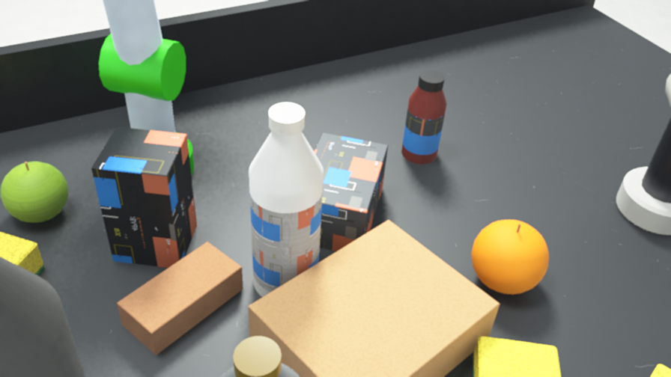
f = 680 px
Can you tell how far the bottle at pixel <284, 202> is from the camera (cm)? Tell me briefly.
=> The bottle at pixel <284, 202> sits about 58.5cm away.
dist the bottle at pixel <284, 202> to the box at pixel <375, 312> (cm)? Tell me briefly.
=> The distance is about 12.8cm.
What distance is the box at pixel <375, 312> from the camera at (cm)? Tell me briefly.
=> Its depth is about 60.4cm.
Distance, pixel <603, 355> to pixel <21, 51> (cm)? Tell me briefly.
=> Estimated: 72.8cm.
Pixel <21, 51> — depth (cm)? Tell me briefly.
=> The depth is 80.9cm.
